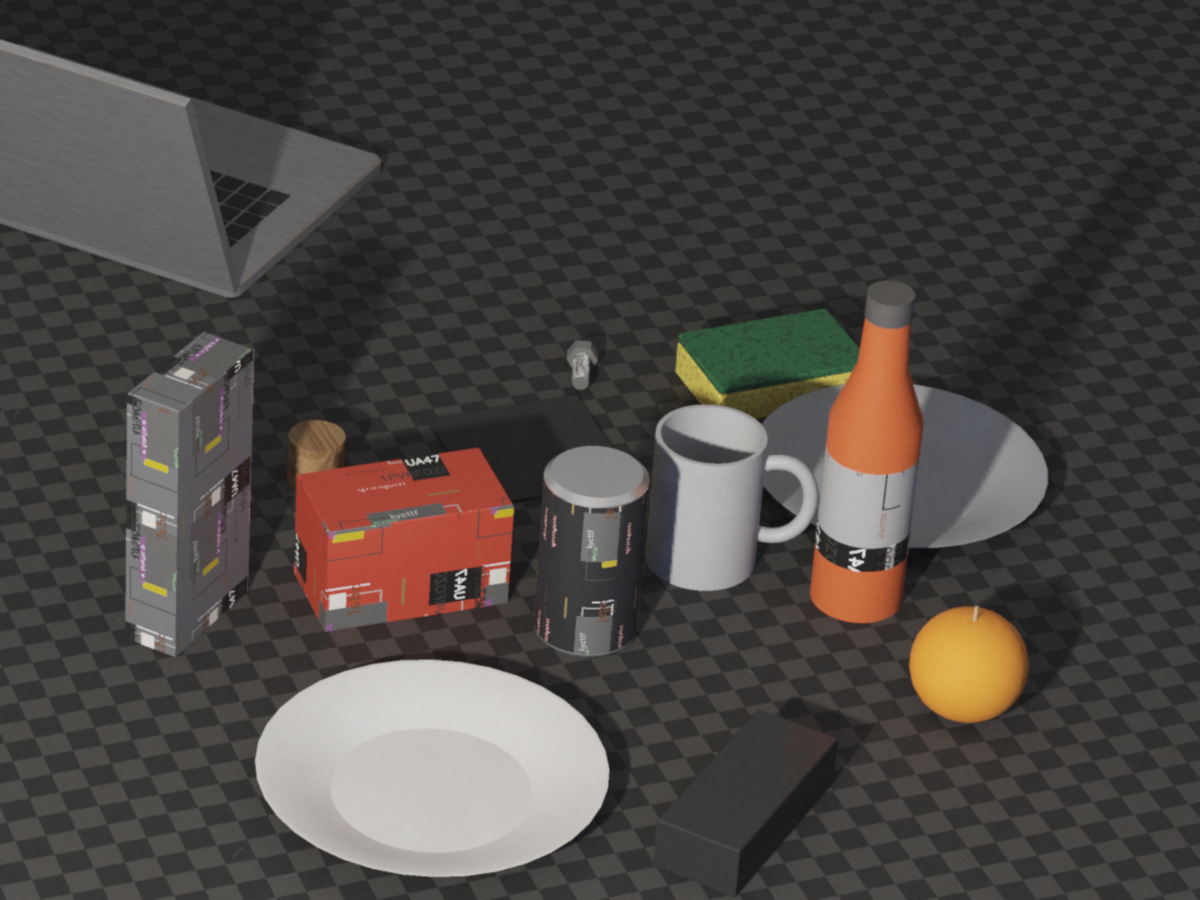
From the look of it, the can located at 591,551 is 282 cm from the camera.
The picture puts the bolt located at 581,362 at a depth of 313 cm.
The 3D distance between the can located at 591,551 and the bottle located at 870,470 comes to 19 cm.
